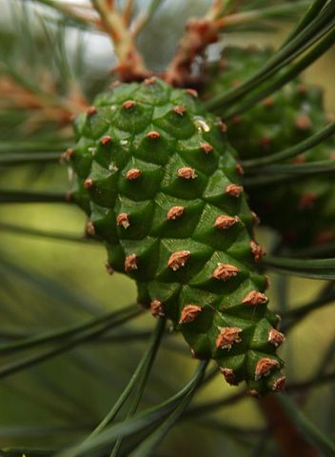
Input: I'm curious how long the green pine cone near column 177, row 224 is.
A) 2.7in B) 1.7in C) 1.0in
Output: B
